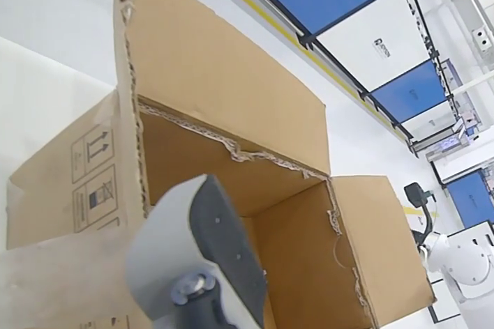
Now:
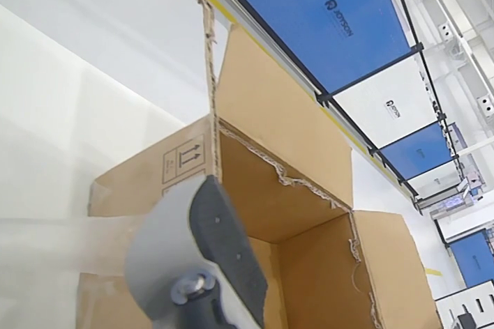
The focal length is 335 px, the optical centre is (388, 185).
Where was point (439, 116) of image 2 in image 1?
[431, 53]
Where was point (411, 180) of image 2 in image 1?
[405, 123]
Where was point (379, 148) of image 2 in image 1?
[370, 91]
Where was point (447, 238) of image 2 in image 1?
[444, 179]
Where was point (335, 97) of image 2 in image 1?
[319, 37]
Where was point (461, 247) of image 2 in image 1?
[458, 187]
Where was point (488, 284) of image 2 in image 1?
[484, 224]
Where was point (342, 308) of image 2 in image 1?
[325, 284]
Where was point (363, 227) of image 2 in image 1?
[343, 195]
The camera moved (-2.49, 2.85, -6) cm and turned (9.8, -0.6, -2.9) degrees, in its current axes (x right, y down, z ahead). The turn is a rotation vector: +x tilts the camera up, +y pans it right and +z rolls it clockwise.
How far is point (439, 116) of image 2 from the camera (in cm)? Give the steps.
Same point in image 1: (431, 53)
Lens distortion: small
Corrected for the turn = (431, 53) rotated by (-9.8, 0.6, 2.9) degrees = (437, 118)
Parallax in x = 437 - 439 = -2 px, too small to triangulate
Depth by eye: about 398.2 cm
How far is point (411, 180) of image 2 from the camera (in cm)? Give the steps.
Same point in image 1: (405, 123)
Lens distortion: small
Corrected for the turn = (405, 123) rotated by (-9.8, 0.6, 2.9) degrees = (410, 182)
Parallax in y = 182 - 180 = 2 px, too small to triangulate
Depth by eye: about 513.7 cm
